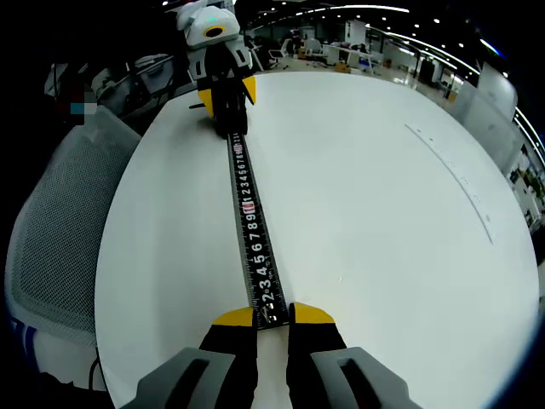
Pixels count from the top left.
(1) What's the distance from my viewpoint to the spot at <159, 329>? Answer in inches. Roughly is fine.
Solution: Roughly 4 inches.
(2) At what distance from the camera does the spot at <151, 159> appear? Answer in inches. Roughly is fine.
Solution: Roughly 9 inches.
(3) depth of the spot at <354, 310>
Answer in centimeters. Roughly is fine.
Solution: Roughly 12 centimeters.
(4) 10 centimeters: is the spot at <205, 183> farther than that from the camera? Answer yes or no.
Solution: Yes.
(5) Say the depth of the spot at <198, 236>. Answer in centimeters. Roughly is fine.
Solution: Roughly 16 centimeters.
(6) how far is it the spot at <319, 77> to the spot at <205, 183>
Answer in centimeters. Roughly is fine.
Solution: Roughly 51 centimeters.
